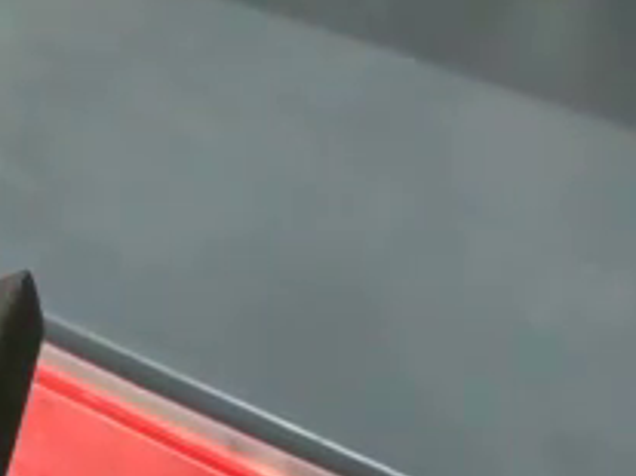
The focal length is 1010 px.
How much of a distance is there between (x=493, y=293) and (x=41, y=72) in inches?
6.15

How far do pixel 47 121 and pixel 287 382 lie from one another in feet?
0.38

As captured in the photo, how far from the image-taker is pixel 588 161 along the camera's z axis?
31.0 centimetres

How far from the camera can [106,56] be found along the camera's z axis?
13.00 inches

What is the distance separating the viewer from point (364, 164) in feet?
1.00

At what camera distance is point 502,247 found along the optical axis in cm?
28.6

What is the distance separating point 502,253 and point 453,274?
0.057 feet

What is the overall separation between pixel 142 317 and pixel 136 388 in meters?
0.02

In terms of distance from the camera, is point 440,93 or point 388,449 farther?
point 440,93

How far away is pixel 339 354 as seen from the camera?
25.9 cm

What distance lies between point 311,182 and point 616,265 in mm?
90

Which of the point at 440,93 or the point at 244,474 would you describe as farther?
the point at 440,93

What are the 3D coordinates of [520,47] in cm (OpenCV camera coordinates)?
(6.8, -6.3, 34.4)

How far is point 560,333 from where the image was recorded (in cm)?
26.6

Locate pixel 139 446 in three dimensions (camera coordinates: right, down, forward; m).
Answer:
(-0.043, 0.051, 0.244)

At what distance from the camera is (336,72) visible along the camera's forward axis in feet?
1.08

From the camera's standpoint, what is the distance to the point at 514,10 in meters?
0.36

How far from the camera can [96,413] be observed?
248mm

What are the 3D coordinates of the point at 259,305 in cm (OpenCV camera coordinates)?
(-1.5, 1.8, 26.8)

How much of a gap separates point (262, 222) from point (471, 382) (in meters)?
0.07
